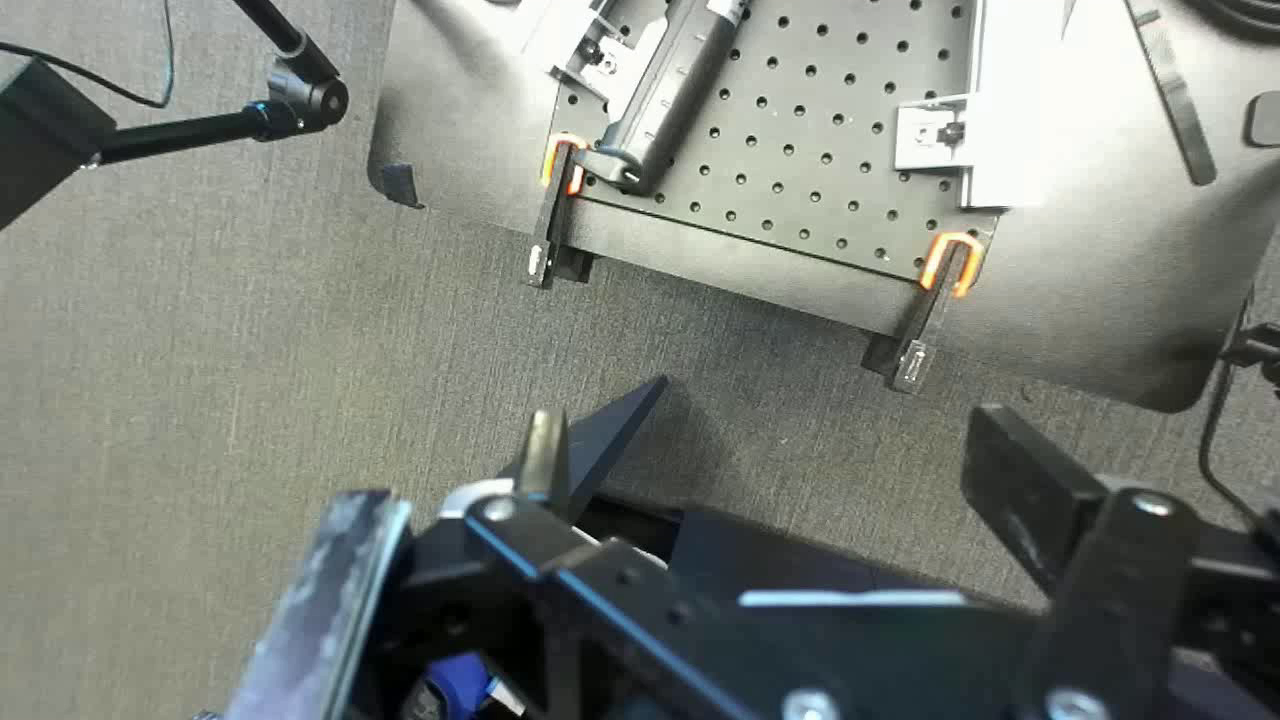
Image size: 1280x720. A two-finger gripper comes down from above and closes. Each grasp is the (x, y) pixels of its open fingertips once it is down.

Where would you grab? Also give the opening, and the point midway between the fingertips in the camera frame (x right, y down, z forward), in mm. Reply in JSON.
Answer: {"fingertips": [[896, 300], [954, 318]], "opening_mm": 38, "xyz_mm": [185, -35, 480]}

